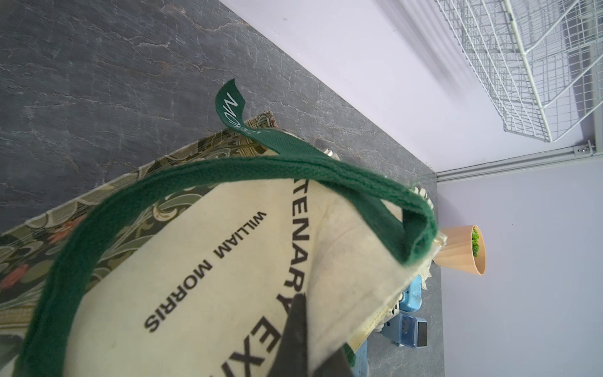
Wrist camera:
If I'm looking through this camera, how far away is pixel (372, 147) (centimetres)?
57
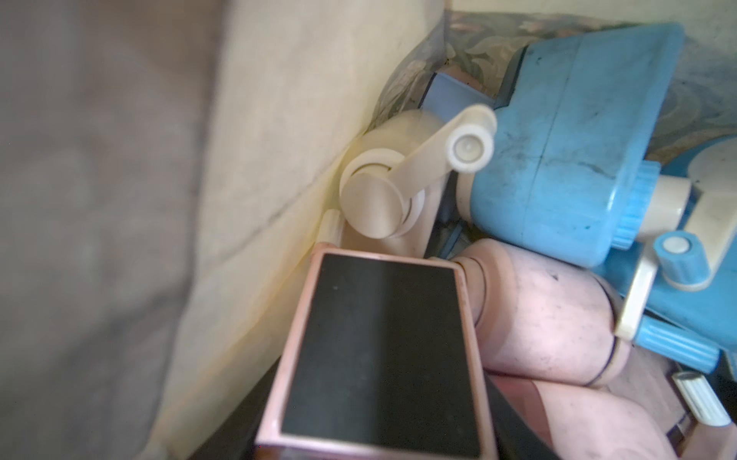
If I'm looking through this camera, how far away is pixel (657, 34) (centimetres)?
9
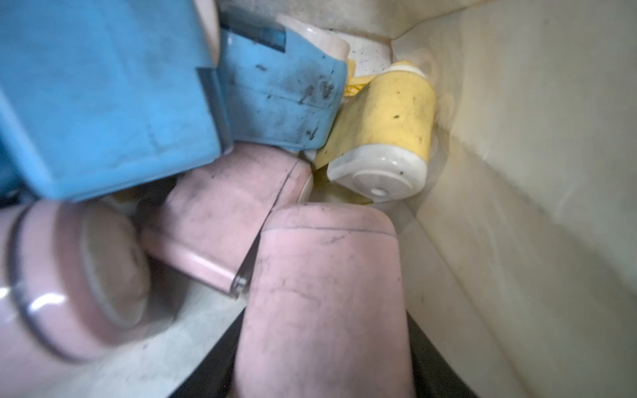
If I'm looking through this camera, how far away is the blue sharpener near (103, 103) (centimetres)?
6
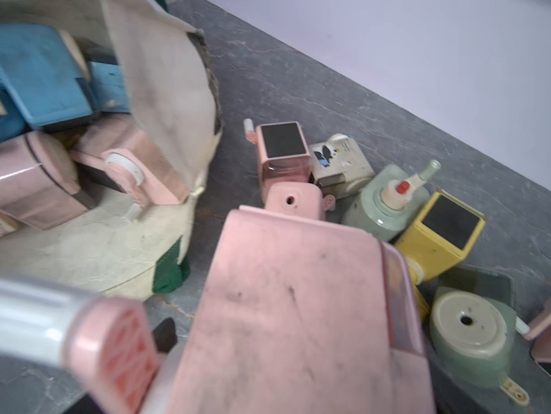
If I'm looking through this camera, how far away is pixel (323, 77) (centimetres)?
44
